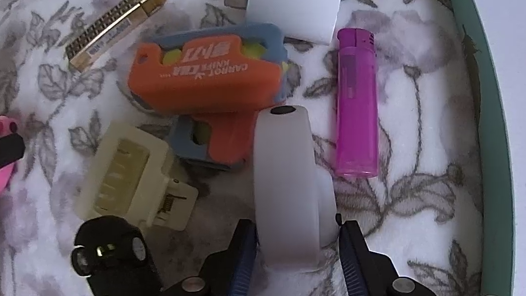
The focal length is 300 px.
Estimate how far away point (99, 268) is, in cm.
9.9
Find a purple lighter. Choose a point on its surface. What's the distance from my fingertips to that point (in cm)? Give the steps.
Where the fingertips would meet: at (296, 232), depth ~ 12.9 cm
Purple lighter: at (358, 118), depth ~ 13.7 cm
Forward = object depth - fingertip depth = 13.7 - 12.9 = 0.8 cm
Right of the fingertips ~ 2.8 cm
Down from the fingertips ~ -5.0 cm
Straight-line distance = sqrt(forward**2 + right**2 + down**2) = sqrt(0.8**2 + 2.8**2 + (-5.0)**2) = 5.8 cm
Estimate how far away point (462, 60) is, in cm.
15.3
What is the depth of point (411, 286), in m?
0.072
